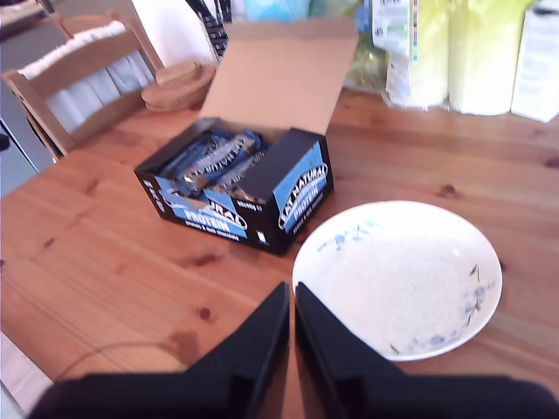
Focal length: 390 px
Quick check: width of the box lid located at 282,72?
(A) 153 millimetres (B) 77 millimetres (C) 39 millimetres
A

